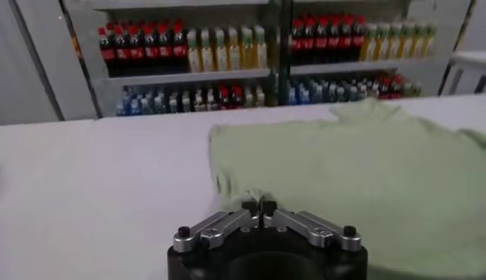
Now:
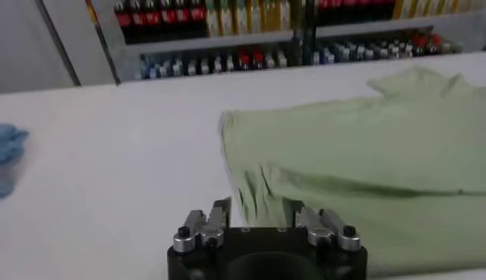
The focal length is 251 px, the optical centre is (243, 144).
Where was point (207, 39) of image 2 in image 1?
[189, 74]
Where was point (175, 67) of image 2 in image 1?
[156, 98]
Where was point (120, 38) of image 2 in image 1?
[103, 70]
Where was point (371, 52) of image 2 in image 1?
[342, 88]
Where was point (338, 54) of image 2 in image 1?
[312, 90]
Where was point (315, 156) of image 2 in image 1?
[274, 193]
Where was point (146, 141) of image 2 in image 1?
[117, 178]
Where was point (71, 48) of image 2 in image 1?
[53, 76]
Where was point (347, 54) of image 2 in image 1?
[320, 90]
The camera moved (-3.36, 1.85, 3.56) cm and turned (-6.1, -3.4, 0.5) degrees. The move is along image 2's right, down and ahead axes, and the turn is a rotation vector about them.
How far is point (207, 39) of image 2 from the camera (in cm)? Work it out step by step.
In image 1: (189, 74)
Lens distortion: small
Without the rotation = (189, 74) rotated by (6.1, 3.4, -0.5) degrees = (202, 46)
Disparity in y = 46 − 39 = 7 px, too small to triangulate
Depth by eye ≈ 125.5 cm
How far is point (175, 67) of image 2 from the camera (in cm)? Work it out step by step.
In image 1: (156, 98)
Lens distortion: small
Without the rotation = (156, 98) rotated by (6.1, 3.4, -0.5) degrees = (170, 72)
Disparity in x = 170 − 175 = -5 px, too small to triangulate
Depth by eye ≈ 135.5 cm
